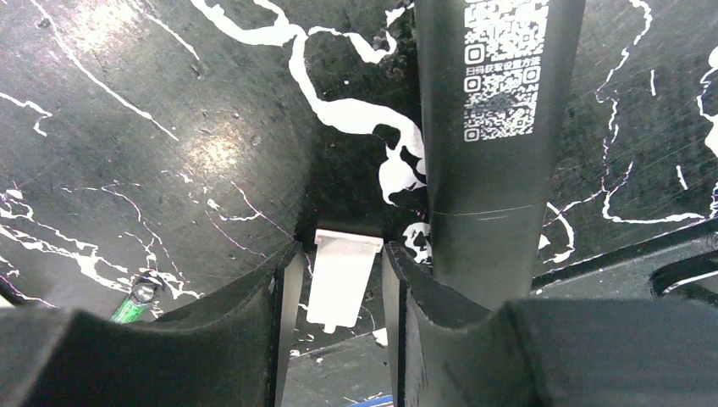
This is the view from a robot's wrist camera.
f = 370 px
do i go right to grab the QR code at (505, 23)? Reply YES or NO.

YES.

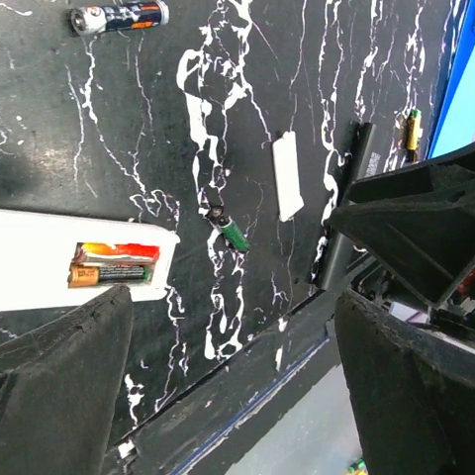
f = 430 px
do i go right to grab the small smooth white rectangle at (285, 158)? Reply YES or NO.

YES.

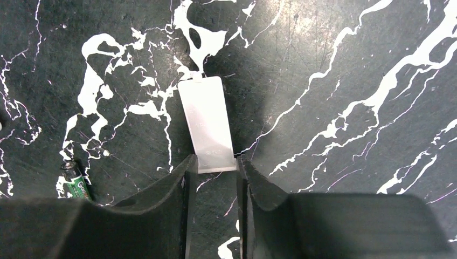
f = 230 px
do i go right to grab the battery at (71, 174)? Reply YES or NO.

NO.

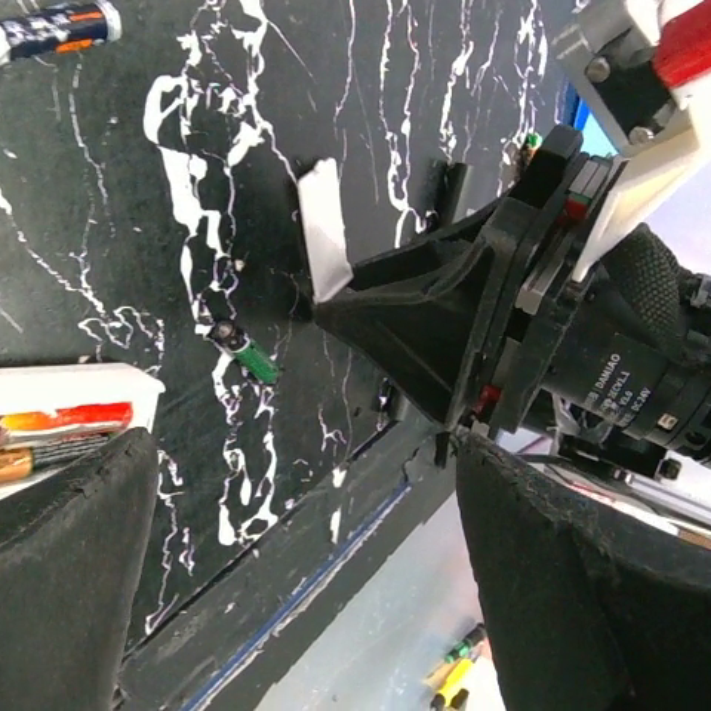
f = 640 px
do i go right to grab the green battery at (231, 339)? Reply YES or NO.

NO.

